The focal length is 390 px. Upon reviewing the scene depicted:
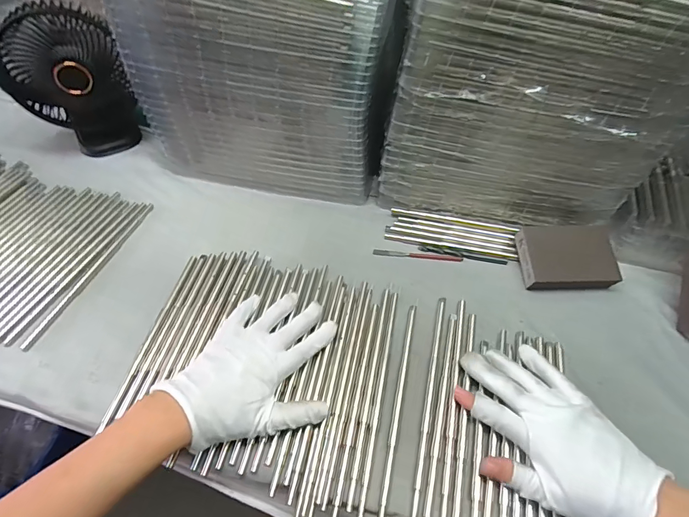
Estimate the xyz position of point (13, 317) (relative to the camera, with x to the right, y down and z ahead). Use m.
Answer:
(-0.349, 0.062, 0.410)

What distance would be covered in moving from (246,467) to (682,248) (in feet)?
1.61

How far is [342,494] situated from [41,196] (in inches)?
20.52

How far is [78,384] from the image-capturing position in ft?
1.22

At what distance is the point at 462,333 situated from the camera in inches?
16.04

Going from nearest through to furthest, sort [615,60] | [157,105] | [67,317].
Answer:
[615,60] < [67,317] < [157,105]

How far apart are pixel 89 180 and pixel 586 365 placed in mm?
647

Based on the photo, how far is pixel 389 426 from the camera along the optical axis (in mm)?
353

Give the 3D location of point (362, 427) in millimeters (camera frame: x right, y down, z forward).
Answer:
(17, 153, 351)

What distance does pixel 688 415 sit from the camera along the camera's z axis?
363 millimetres

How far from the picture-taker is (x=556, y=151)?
40.4 centimetres

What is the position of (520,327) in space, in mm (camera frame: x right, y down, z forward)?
(187, 74, 412)

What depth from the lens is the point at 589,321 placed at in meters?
0.42

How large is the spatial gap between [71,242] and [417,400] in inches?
17.42

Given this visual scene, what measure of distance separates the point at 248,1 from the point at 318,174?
7.83 inches

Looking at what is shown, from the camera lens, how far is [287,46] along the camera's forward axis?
381 mm

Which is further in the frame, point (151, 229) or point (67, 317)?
point (151, 229)

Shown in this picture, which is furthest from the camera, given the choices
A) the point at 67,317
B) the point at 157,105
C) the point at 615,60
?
the point at 157,105

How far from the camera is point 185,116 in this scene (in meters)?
0.47

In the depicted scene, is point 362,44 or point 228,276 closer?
point 362,44

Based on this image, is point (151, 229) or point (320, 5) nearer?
point (320, 5)

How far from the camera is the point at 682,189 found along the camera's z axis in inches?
19.03

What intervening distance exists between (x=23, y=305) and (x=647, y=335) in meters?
0.67
